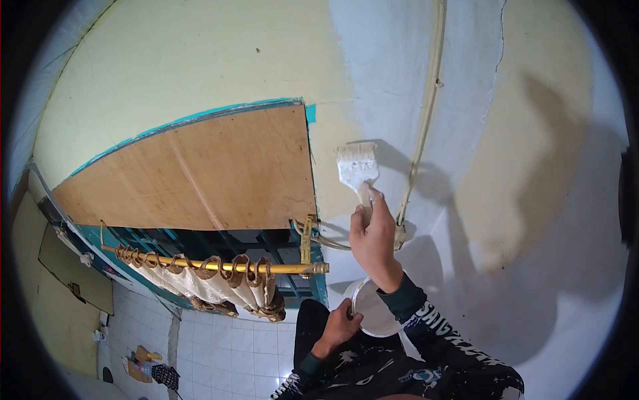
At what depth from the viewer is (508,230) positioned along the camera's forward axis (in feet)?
1.02

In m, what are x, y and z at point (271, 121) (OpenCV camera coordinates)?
(-0.101, -0.148, 0.367)

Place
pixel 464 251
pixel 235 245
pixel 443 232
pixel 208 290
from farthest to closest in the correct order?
pixel 235 245 → pixel 208 290 → pixel 443 232 → pixel 464 251

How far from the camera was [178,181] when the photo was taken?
465 millimetres

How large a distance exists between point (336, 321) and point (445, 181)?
1.518 feet

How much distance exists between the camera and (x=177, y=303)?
1.98 meters

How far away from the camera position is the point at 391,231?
313mm

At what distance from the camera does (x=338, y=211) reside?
573 millimetres

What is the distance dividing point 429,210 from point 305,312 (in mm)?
607

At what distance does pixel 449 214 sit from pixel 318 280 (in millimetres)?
706

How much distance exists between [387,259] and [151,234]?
47.32 inches

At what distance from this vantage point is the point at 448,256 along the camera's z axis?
564mm

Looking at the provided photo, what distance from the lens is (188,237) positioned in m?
0.96

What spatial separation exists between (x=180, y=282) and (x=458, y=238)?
40.03 inches

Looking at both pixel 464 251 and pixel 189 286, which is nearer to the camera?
pixel 464 251

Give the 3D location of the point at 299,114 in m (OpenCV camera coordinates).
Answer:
(-0.046, -0.159, 0.359)

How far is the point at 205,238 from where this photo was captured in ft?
3.04

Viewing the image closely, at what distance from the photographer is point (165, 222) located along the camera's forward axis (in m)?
0.59

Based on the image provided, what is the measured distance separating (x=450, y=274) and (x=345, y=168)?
0.51 m

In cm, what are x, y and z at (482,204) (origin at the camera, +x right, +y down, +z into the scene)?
(40.4, 1.3, 40.5)

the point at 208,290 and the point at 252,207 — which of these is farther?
the point at 208,290

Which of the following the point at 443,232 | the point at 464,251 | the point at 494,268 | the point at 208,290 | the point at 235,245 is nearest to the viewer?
the point at 494,268
